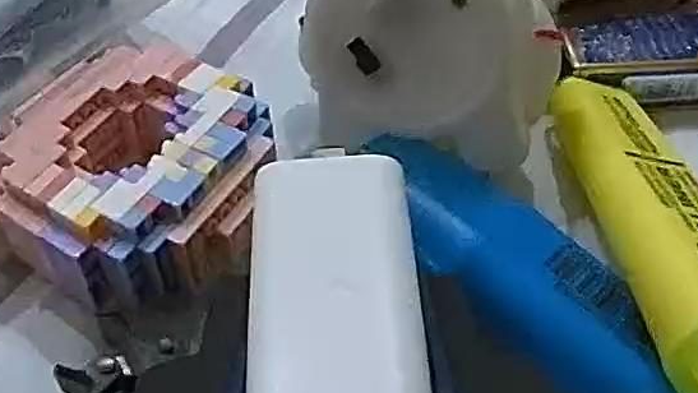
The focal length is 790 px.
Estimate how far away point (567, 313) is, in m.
0.119
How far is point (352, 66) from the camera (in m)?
0.145
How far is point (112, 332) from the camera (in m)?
0.124
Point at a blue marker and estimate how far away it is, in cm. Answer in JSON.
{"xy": [530, 280], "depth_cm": 12.3}
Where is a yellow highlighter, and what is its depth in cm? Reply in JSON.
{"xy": [693, 264], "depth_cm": 11.6}
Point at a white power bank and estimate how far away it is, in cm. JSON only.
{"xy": [337, 315], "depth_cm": 9.5}
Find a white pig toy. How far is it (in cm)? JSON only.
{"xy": [428, 36], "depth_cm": 13.9}
